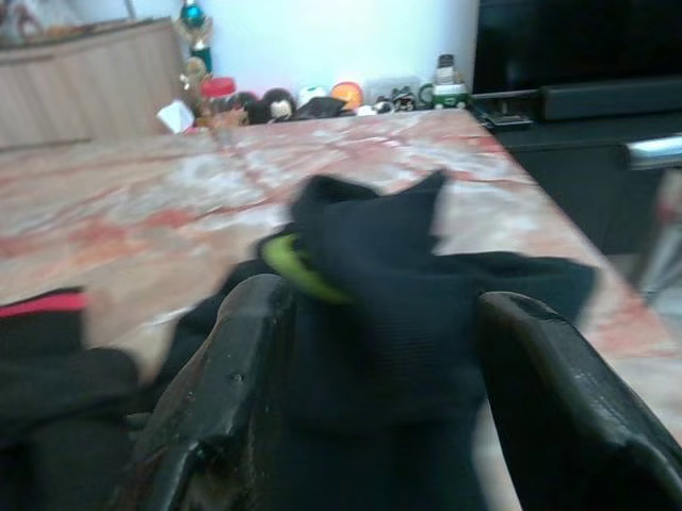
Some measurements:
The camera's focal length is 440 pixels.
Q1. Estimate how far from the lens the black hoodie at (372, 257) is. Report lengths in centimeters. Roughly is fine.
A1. about 20 cm

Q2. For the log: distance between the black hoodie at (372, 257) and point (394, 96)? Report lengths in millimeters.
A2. about 1209 mm

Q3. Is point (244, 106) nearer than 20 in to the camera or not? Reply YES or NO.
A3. NO

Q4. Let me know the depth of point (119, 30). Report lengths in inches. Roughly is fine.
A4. about 37 in

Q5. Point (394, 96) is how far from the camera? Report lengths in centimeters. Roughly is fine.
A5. about 130 cm

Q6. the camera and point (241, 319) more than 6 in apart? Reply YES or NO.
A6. NO

